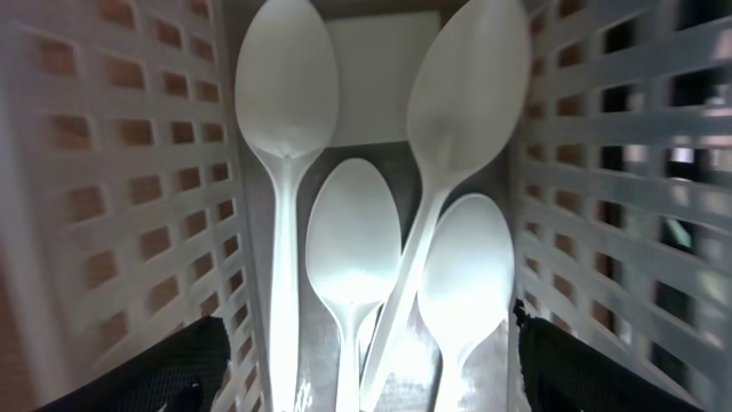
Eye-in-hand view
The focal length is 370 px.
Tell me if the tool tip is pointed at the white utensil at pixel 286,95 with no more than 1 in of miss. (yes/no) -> No
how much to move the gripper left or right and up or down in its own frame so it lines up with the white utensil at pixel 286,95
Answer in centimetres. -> Aligning the claw with the white utensil at pixel 286,95 in the gripper's own frame takes 2.9 cm to the left and 4.9 cm up.
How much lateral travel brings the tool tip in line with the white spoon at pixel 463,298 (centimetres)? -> The horizontal offset in the image from the tool tip to the white spoon at pixel 463,298 is 4.0 cm to the right.
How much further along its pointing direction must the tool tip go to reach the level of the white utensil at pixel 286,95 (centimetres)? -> The fingertips would come level with the white utensil at pixel 286,95 after a forward move of 7.0 cm.
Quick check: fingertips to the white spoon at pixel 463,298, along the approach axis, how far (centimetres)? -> The remaining forward travel before the fingers are even with the white spoon at pixel 463,298 is 5.0 cm.
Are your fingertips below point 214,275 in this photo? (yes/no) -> Yes.
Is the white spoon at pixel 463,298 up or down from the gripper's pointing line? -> In the gripper's frame, the vertical direction toward the white spoon at pixel 463,298 is down.
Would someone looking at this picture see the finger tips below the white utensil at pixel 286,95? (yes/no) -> Yes.
